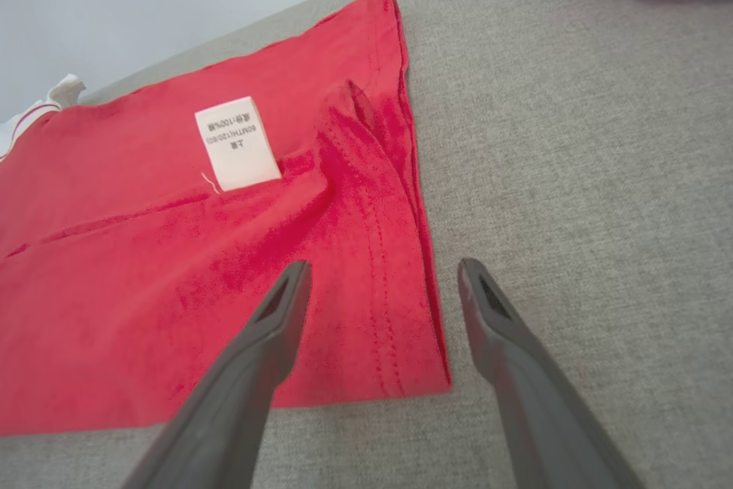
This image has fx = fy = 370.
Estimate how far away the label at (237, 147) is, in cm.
15.2
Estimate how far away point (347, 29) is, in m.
0.224
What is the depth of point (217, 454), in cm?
6.1
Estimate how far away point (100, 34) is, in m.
0.452
